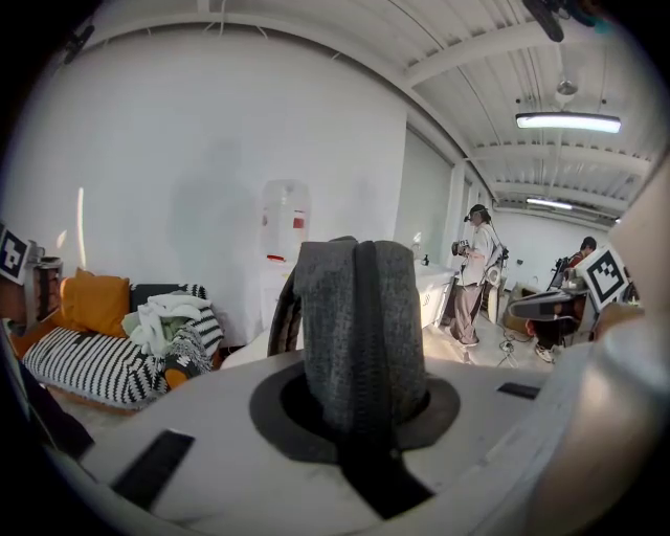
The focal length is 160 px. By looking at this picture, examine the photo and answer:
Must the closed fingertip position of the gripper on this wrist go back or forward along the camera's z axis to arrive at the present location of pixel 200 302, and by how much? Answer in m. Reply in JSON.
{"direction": "forward", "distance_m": 0.595}

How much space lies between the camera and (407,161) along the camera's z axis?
1.650 m

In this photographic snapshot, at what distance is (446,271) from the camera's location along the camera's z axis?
5.030 feet

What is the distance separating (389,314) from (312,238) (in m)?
1.153

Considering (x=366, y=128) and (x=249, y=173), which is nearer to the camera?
(x=249, y=173)

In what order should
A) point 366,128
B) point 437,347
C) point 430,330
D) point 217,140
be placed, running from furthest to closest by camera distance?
point 430,330
point 437,347
point 366,128
point 217,140

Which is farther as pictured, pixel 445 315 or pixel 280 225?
pixel 445 315

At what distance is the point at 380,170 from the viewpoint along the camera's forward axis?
52.17 inches

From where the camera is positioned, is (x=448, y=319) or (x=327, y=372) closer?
(x=327, y=372)

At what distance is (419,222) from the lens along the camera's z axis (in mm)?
2004

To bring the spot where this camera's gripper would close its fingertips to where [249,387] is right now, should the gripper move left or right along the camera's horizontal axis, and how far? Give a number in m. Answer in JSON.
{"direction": "left", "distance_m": 0.050}

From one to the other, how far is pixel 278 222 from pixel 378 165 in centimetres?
108.0

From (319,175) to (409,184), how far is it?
4.086ft

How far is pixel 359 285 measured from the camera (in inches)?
2.72

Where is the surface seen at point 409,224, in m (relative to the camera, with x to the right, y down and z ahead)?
(0.841, -0.492, 1.900)

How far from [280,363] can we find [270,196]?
0.860 metres

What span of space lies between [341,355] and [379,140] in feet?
5.566

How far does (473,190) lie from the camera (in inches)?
108.38

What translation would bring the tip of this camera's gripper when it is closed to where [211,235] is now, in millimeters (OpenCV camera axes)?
(-838, -229, 698)

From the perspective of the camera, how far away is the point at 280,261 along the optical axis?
2.765ft

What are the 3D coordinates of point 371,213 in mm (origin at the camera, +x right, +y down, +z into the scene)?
(246, -457, 1388)

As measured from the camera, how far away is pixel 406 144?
1587 millimetres

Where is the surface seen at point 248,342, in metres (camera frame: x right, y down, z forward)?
(-0.777, 0.652, 1.082)

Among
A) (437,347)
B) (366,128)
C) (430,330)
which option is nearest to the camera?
(366,128)

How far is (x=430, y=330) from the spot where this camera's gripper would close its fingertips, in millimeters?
2067

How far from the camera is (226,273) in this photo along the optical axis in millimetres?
907

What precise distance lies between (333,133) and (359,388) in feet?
4.724
